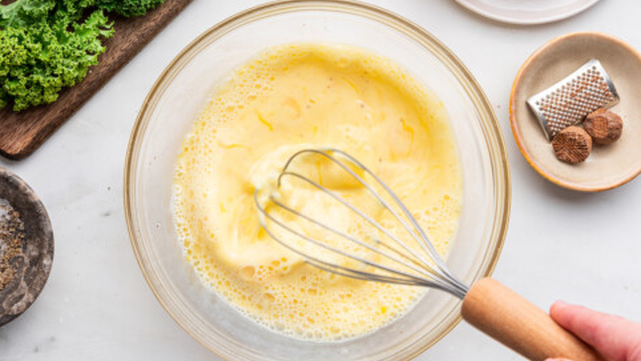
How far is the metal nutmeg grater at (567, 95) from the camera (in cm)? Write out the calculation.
Endpoints: (536, 121), (610, 78)
True size ≈ 5.6 cm
Apparent size = √((610 − 536)² + (121 − 78)²) = 86 px
Focal length ≈ 990 px
Depth = focal length × true size ÷ apparent size = 990 × 5.6 ÷ 86 = 64.5 cm
